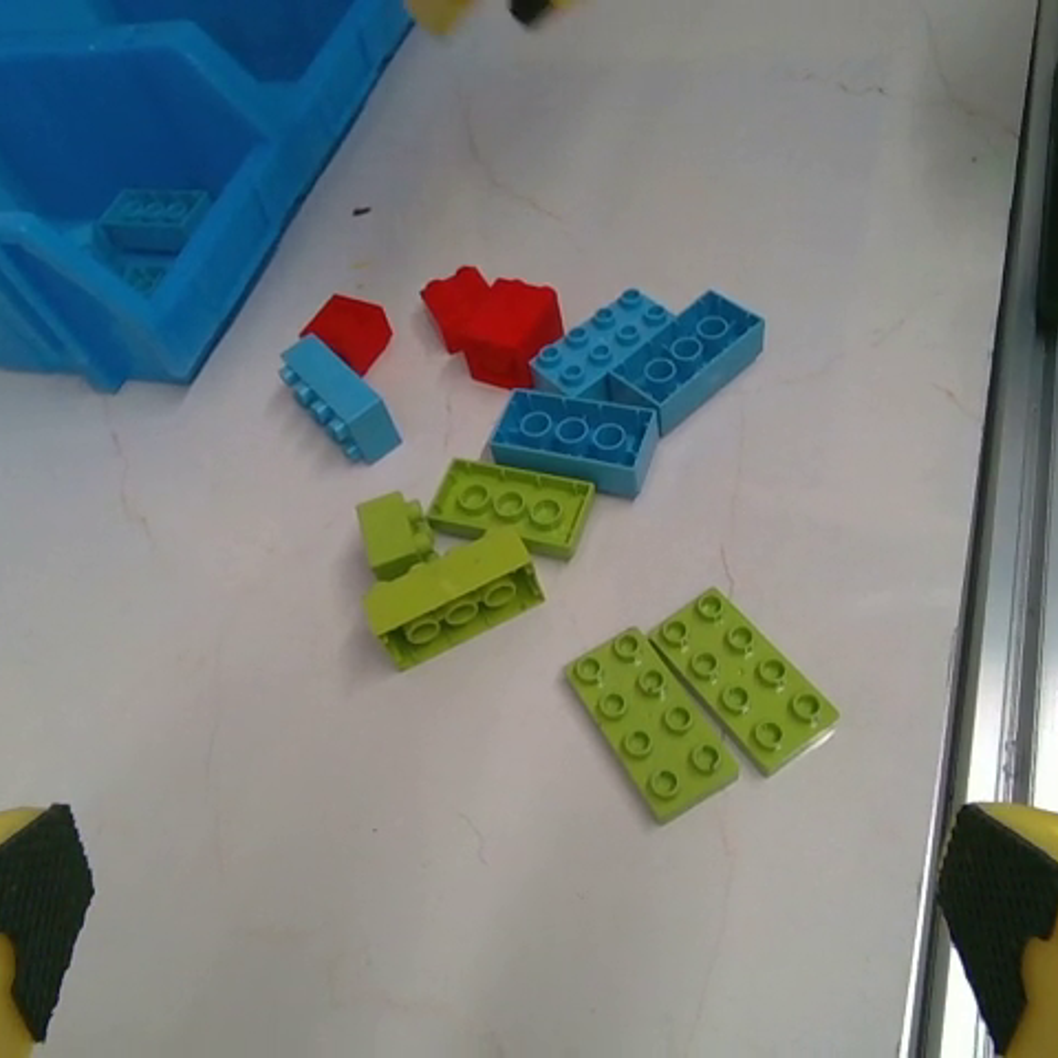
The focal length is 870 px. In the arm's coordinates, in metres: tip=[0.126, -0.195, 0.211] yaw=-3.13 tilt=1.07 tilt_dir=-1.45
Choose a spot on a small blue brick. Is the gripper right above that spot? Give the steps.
Small blue brick: at (338, 397)
Where the gripper would land: (648, 1026)
Error right in the picture ≈ -0.108 m
Error up in the picture ≈ 0.243 m
Picture right, in the arm's axes = (cos(yaw), sin(yaw)) = (cos(-3.13), sin(-3.13)) = (-1.000, -0.012)
Picture up, in the arm's axes = (-sin(yaw), cos(yaw)) = (0.012, -1.000)
Move = error right * picture right + error up * picture up = -0.108 * (-1.000, -0.012) + 0.243 * (0.012, -1.000) = (0.111, -0.242) m
New position = tip + move = (0.126, -0.195) + (0.111, -0.242) = (0.237, -0.437) m
Distance to move = sqrt(0.111^2 + (-0.242)^2) = 0.266 m
Lined up (within 0.02 m)? 0.266 >= 0.02, so no
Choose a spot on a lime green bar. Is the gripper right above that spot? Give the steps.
Lime green bar: at (772, 710)
Where the gripper would land: (648, 1026)
Error right in the picture ≈ 0.052 m
Error up in the picture ≈ 0.091 m
Picture right, in the arm's axes = (cos(yaw), sin(yaw)) = (cos(-3.13), sin(-3.13)) = (-1.000, -0.012)
Picture up, in the arm's axes = (-sin(yaw), cos(yaw)) = (0.012, -1.000)
Move = error right * picture right + error up * picture up = 0.052 * (-1.000, -0.012) + 0.091 * (0.012, -1.000) = (-0.051, -0.092) m
New position = tip + move = (0.126, -0.195) + (-0.051, -0.092) = (0.075, -0.287) m
Distance to move = sqrt((-0.051)^2 + (-0.092)^2) = 0.105 m
Lined up (within 0.02 m)? 0.105 >= 0.02, so no
